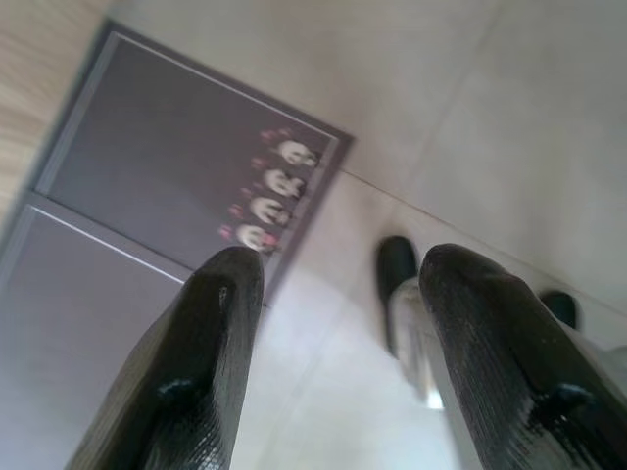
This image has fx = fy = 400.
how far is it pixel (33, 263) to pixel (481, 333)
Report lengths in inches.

It comes to 30.8 inches.

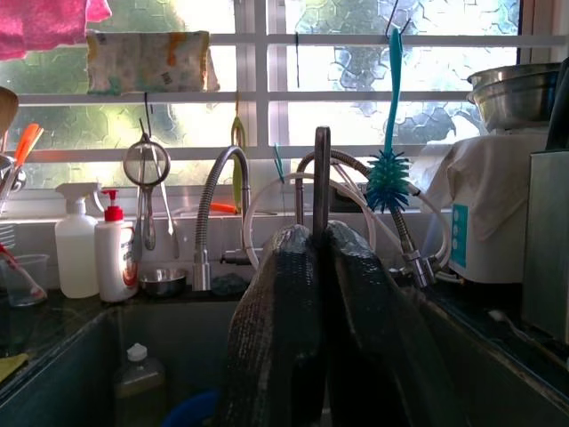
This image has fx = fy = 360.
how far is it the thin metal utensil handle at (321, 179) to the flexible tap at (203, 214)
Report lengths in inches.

It comes to 14.7 inches.

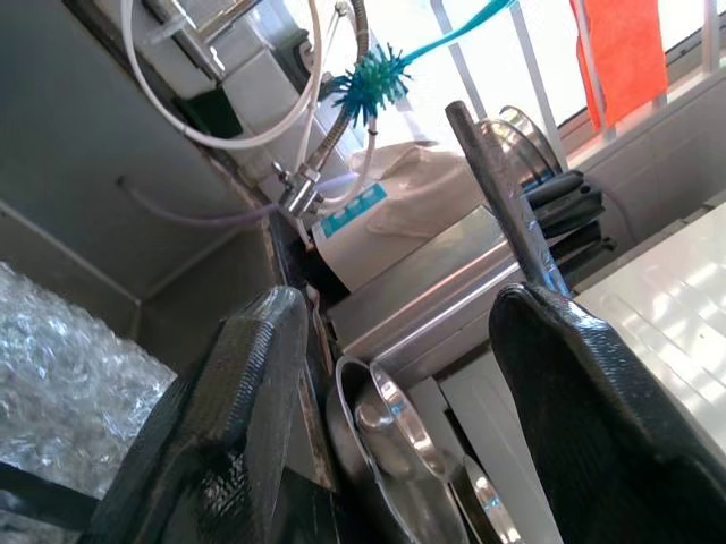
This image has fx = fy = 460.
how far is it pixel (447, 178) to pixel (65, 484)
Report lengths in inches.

It comes to 20.9 inches.

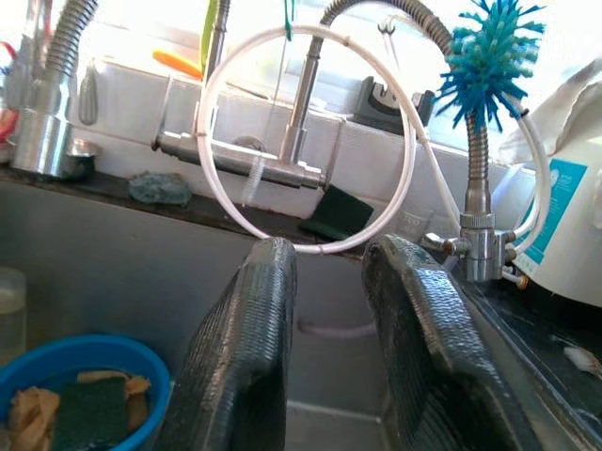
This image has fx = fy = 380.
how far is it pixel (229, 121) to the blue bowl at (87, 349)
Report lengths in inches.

It comes to 11.7 inches.

